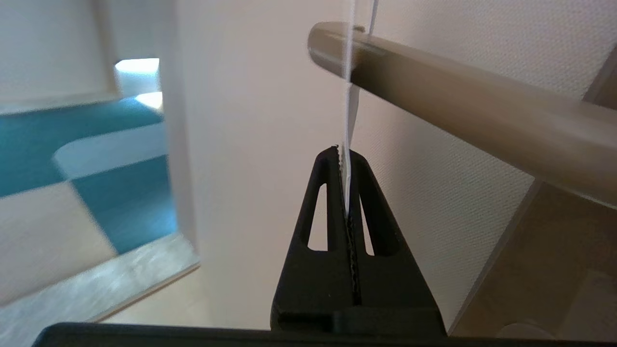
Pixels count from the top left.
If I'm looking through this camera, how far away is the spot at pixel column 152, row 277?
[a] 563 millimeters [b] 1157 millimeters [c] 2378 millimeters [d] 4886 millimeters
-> b
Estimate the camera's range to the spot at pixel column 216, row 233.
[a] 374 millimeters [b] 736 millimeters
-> b
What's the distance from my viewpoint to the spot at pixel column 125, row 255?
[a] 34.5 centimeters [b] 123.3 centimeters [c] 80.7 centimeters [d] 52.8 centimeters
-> b
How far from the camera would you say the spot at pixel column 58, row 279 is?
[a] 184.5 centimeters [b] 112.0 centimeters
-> b
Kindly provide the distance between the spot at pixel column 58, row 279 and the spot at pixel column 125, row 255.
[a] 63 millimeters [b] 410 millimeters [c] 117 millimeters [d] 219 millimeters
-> d
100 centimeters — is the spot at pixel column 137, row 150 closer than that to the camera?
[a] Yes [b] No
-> b
